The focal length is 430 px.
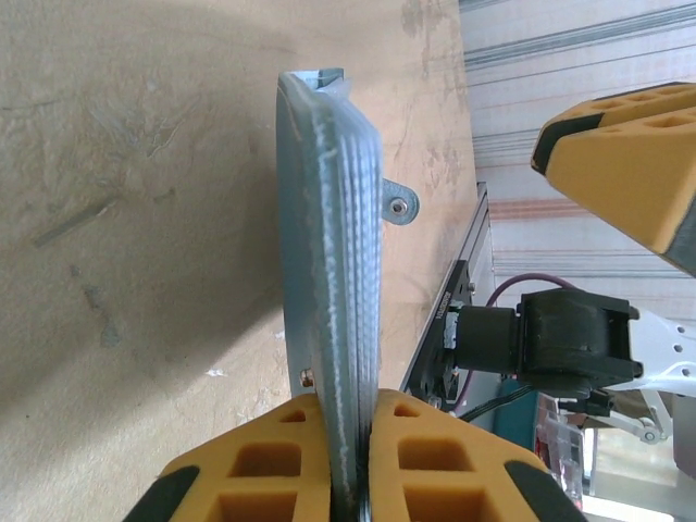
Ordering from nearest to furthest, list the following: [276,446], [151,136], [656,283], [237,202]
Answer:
[276,446]
[151,136]
[237,202]
[656,283]

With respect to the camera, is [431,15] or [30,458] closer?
[30,458]

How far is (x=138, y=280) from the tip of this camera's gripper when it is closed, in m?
0.074

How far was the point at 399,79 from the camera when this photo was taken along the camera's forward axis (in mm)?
319

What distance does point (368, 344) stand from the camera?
0.214 feet

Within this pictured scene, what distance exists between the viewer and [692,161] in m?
0.110

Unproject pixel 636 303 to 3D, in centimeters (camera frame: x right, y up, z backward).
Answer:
(46.2, -7.2, -66.2)

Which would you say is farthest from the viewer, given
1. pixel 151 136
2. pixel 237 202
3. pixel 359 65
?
pixel 359 65

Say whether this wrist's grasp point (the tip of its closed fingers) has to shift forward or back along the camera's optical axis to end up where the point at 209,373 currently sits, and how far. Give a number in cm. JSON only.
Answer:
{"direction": "forward", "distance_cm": 5.7}

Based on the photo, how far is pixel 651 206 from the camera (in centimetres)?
11.8

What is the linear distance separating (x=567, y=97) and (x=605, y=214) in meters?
0.519

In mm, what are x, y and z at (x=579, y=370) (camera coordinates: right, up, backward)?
(185, -88, -330)

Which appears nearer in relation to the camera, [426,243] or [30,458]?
[30,458]

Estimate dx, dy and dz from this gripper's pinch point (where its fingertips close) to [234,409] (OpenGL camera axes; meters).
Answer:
(-0.043, -0.024, -0.068)

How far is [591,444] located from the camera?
262.2cm

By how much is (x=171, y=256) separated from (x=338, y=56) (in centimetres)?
15.8

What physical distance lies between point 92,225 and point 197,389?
0.065m

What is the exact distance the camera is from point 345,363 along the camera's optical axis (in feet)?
0.208

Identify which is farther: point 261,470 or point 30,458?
point 30,458

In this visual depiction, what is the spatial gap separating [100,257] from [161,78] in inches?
2.32

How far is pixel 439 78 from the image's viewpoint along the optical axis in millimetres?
420

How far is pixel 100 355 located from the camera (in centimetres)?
11.5

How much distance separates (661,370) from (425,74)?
311 millimetres

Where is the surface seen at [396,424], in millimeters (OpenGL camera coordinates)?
(9, -29, -74)

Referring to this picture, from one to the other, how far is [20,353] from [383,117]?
24.9 centimetres

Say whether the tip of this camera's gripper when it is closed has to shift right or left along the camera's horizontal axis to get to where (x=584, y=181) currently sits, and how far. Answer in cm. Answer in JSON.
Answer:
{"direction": "right", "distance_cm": 7.3}

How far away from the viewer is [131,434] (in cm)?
12.3
